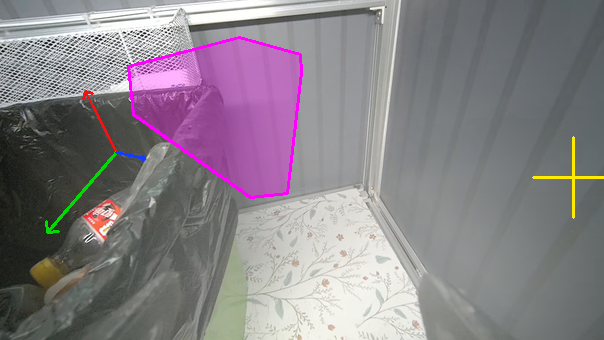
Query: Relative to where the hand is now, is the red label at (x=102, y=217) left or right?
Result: left
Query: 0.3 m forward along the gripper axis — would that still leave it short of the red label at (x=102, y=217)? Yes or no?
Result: no
